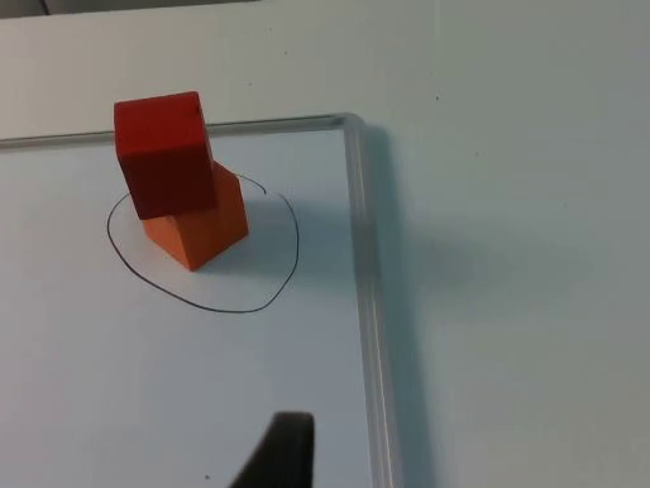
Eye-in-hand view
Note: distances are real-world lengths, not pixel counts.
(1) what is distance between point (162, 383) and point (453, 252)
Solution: About 199 mm
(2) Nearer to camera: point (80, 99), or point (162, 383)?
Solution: Point (162, 383)
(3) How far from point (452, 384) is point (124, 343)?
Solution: About 195 mm
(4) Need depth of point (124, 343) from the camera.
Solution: About 464 mm
